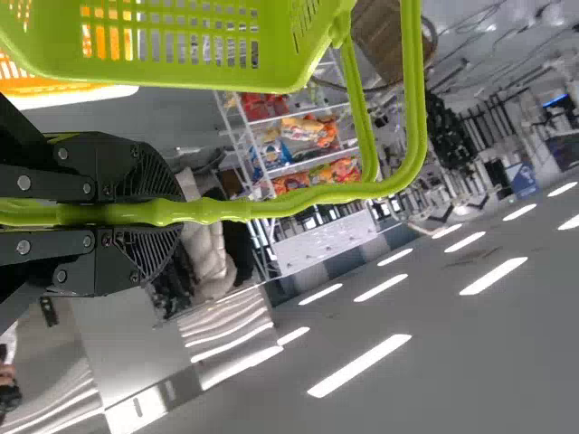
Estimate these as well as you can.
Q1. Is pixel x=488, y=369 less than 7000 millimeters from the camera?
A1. Yes

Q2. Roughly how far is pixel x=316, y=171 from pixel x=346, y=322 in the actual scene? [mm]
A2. About 3934 millimeters

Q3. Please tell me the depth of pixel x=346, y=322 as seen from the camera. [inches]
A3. About 215.6 inches

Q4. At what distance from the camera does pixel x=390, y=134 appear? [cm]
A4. About 447.5 centimeters

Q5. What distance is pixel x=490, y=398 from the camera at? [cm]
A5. About 237.6 centimeters

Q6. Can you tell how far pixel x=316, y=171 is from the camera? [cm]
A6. About 212.7 centimeters

